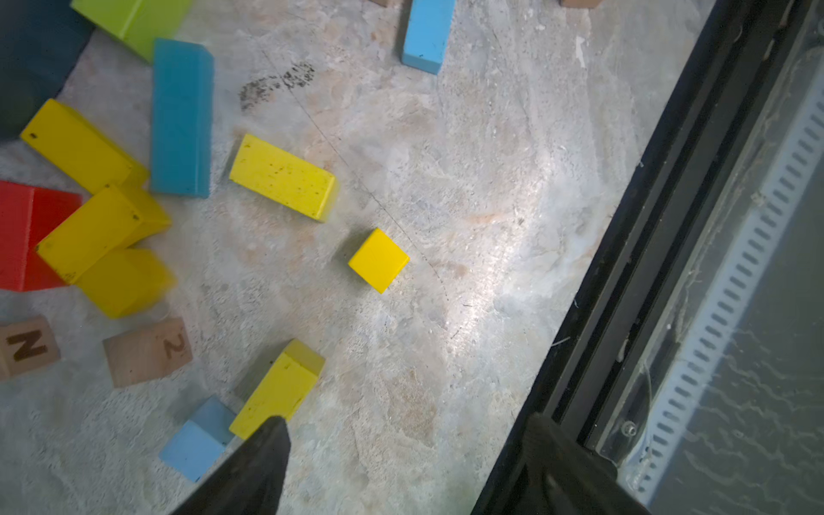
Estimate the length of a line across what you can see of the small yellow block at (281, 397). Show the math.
Actual span ~ 2.8 cm
Edge pixels: (260, 382), (297, 409)
Span in the image = sqrt((297 - 260)**2 + (409 - 382)**2) = 46 px
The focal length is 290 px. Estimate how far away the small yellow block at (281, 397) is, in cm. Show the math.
Distance = focal length * actual span / span in the image = 290 * 2.8 / 46 = 17.7 cm
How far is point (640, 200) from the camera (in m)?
0.236
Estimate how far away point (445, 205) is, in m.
0.219
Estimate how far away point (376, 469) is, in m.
0.224
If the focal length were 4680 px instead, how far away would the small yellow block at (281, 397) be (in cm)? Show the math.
Distance = focal length * actual span / span in the image = 4680 * 2.8 / 46 = 284.9 cm
